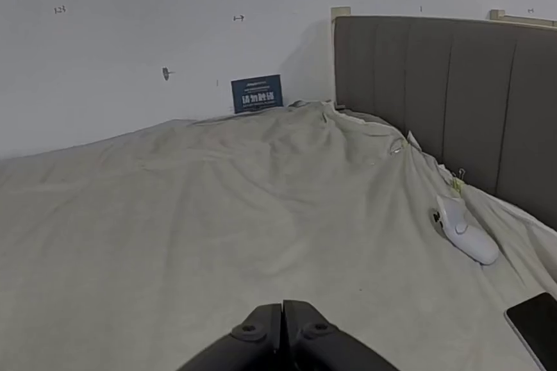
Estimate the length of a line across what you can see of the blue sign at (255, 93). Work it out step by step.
Physical span ≈ 17.4 cm
Edge pixels: (232, 97), (281, 90)
Apparent span = sqrt((281 - 232)^2 + (97 - 90)^2) = 49 px
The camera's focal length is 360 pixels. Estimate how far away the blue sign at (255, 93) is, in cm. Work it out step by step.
Distance from the camera = focal length * physical span / apparent span = 360 * 17.4 / 49 = 127.8 cm
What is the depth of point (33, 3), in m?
0.96
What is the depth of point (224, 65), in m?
1.22
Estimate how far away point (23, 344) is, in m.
0.34
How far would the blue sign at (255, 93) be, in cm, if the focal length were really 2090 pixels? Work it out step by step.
Distance from the camera = focal length * physical span / apparent span = 2090 * 17.4 / 49 = 742.2 cm
